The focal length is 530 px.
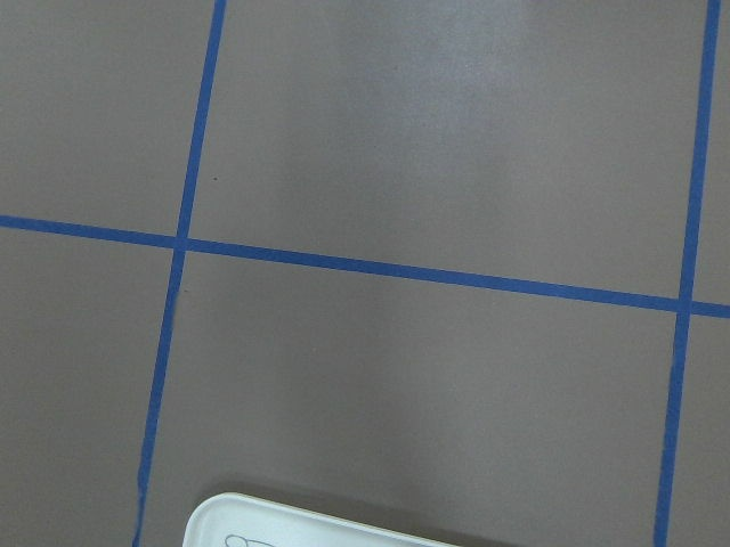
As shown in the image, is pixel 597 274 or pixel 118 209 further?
pixel 118 209

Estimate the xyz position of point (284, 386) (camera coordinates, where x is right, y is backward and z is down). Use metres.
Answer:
(-0.065, -0.423, 0.093)

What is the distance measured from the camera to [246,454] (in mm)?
421

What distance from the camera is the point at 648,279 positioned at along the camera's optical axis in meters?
0.406

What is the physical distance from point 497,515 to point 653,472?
12.2cm

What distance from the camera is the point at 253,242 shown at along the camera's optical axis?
43.2 centimetres

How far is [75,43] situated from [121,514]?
0.400 meters

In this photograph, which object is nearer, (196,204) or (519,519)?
(519,519)

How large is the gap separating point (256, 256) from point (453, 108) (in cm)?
20.1

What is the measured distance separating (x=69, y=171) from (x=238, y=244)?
162 mm

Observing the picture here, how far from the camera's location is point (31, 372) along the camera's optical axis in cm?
43.9

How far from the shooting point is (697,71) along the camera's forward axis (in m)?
0.414

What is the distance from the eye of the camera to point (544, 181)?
41.7cm

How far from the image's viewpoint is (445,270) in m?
0.419

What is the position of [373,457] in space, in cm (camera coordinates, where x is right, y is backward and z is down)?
(0.7, -41.4, 14.6)

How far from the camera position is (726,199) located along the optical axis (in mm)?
406

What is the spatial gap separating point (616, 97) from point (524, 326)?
19.7 cm

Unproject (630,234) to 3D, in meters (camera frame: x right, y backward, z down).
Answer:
(0.206, -0.410, -0.029)

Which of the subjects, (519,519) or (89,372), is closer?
(519,519)

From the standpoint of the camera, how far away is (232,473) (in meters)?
0.421

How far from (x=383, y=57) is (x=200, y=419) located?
13.09 inches
